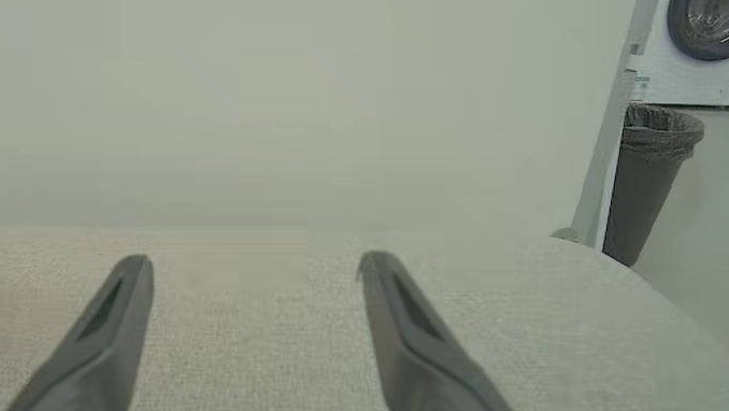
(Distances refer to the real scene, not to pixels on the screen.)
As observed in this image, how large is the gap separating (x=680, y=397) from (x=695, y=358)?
5.2cm

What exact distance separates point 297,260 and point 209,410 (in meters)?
0.17

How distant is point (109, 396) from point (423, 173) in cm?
69.8

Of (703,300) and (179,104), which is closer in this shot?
(179,104)

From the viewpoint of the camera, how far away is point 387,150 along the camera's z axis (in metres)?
0.74

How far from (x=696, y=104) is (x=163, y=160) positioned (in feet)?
10.06

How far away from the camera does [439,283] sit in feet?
1.35

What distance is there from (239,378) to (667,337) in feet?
0.94

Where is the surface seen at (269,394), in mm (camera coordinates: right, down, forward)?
(-49, 99, 274)

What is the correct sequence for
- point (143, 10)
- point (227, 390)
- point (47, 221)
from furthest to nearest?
point (47, 221) > point (143, 10) > point (227, 390)

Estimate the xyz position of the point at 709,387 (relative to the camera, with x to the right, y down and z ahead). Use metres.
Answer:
(0.196, 0.107, 0.353)

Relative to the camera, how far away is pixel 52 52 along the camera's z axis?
62.5 cm

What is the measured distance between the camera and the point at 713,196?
6.736 ft

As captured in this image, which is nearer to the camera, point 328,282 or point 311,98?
point 328,282

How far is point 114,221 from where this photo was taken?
729 mm

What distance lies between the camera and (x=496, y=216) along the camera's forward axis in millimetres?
802

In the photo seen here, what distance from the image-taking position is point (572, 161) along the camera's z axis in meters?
0.78

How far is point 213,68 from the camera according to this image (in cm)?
66.4

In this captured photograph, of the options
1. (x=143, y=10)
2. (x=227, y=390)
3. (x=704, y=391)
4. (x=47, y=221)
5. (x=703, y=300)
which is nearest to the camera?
(x=227, y=390)

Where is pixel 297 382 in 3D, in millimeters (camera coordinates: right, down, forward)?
(-36, 97, 287)

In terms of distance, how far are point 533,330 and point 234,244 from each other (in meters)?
0.22

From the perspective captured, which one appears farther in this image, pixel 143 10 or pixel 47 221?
pixel 47 221

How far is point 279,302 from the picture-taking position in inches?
14.02
